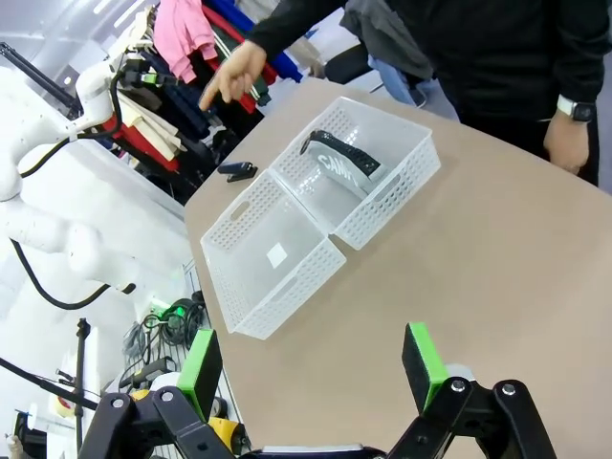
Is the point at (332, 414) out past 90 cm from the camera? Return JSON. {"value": false}
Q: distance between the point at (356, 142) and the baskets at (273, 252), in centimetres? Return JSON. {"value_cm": 28.1}
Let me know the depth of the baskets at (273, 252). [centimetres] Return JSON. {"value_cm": 66.4}
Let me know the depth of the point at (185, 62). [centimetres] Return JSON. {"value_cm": 157.2}
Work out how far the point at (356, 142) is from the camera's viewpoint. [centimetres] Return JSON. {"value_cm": 69.2}
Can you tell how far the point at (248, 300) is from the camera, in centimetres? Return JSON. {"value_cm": 63.1}
